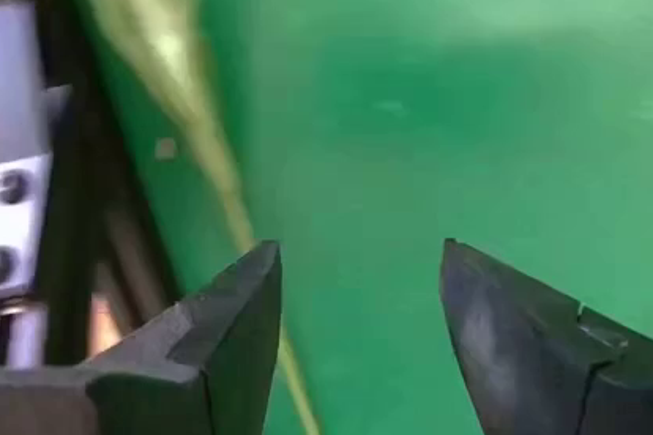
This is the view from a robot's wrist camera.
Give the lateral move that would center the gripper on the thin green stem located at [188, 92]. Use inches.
left: 2.0in
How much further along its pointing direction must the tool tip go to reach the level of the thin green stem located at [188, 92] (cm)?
5.9cm
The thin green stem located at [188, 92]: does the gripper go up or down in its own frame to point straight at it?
up
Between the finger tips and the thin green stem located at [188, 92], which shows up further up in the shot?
the thin green stem located at [188, 92]
